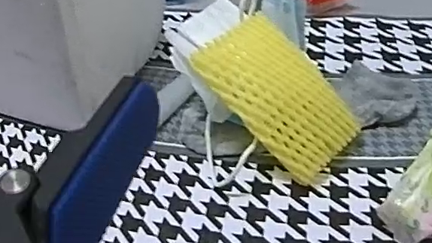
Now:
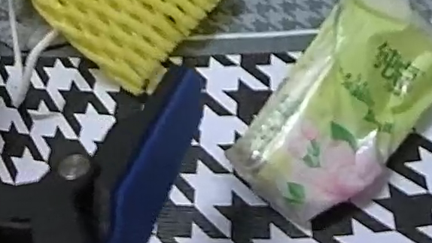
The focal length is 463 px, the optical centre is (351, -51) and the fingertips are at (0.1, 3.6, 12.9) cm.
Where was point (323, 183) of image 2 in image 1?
[429, 221]
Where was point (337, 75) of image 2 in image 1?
out of view
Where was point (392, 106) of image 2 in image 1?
out of view
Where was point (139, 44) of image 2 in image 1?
[311, 156]
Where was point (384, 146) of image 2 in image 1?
out of view
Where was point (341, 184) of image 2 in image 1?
out of view
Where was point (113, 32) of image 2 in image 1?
[297, 148]
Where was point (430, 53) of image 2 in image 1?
out of view
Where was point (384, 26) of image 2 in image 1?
out of view
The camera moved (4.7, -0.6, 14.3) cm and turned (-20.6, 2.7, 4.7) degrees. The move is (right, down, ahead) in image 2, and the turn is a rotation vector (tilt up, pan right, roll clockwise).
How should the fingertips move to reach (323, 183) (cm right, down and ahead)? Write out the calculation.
Same point in image 1: (429, 221)
Lens distortion: too large to triangulate
Depth by eye ≈ 11.4 cm
Right of the camera ≈ -0.8 cm
Down from the camera ≈ 6.4 cm
From the fingertips = (right, down, depth) - fingertips = (-0.8, 6.4, 11.4) - (0.1, 3.6, 12.9) = (-0.9, 2.8, -1.5) cm
Between the fingers? no
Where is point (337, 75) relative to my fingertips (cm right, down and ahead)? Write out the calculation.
Same point in image 1: out of view, so can't triangulate
Depth by eye ≈ 12.8 cm
Right of the camera = (x - centre x) · depth / focal length = (337 - 351) · 12.8 / 463 = -0.4 cm
Down from the camera = (y - centre y) · depth / focal length = (75 - (-51)) · 12.8 / 463 = 3.5 cm
From the fingertips = (right, down, depth) - fingertips = (-0.4, 3.5, 12.8) - (0.1, 3.6, 12.9) = (-0.5, -0.1, -0.1) cm
Between the fingers? yes
